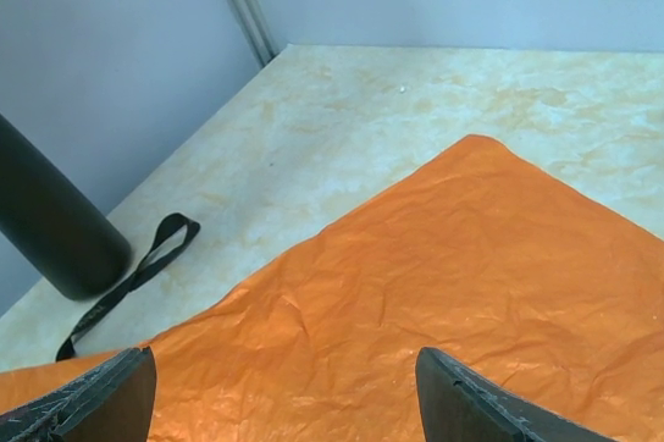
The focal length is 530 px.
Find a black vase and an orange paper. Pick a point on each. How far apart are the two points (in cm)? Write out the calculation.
Black vase: at (9, 178), depth ≈ 51.0 cm
Orange paper: at (480, 265), depth ≈ 43.4 cm
Difference across the image ≈ 44.0 cm
Depth difference = 51.0 - 43.4 = 7.6 cm
Distance = sqrt(difference across the image^2 + depth difference^2) = sqrt(44.0^2 + 7.6^2) = 44.7 cm
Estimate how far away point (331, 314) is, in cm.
46.2
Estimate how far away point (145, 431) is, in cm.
14.0
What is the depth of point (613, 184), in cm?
43.4
